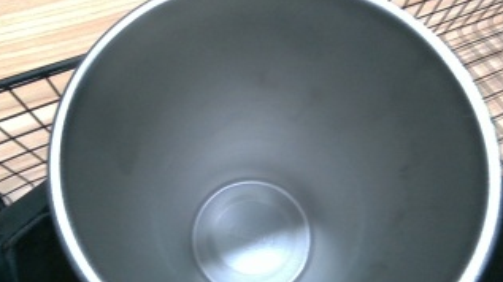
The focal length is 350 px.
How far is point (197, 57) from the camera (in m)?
0.098
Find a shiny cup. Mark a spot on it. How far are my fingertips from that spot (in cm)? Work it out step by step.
Where the fingertips would meet: at (265, 178), depth ≈ 11.4 cm
Shiny cup: at (273, 159), depth ≈ 14.4 cm
Ahead = object depth - fingertip depth = 14.4 - 11.4 = 3.0 cm
Right of the fingertips ≈ 0.6 cm
Down from the fingertips ≈ -0.6 cm
Total distance = √(ahead² + right² + down²) = √(3.0² + 0.6² + (-0.6)²) = 3.1 cm
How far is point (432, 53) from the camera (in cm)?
7.4
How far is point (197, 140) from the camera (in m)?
0.126
